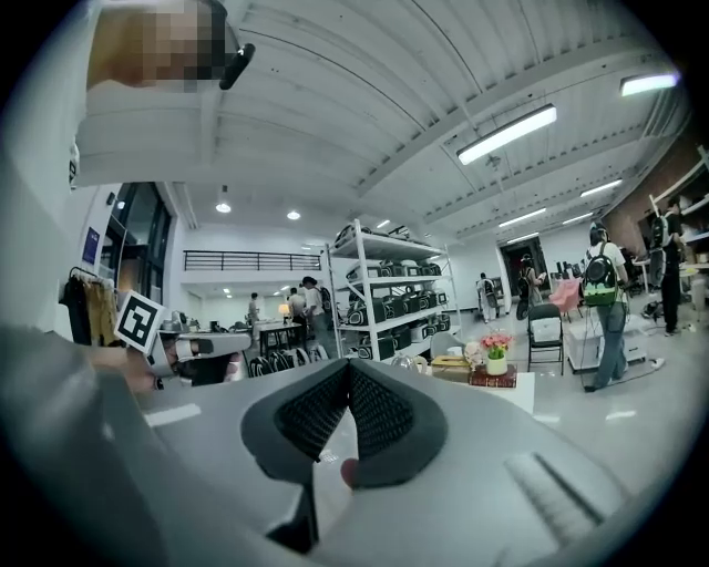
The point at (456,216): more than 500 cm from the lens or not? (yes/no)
no

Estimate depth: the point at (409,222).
about 312 cm

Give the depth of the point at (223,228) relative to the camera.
about 582 cm

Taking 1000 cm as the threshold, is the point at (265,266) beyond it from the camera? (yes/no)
no

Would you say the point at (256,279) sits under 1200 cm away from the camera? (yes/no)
yes

